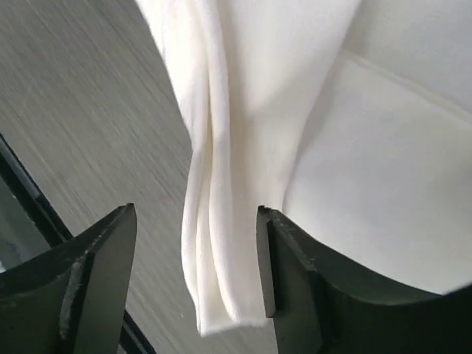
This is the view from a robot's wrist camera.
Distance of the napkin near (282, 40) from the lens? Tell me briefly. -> It's about 16.2 cm away.
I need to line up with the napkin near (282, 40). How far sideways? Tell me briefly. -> Approximately 3.5 cm to the right.
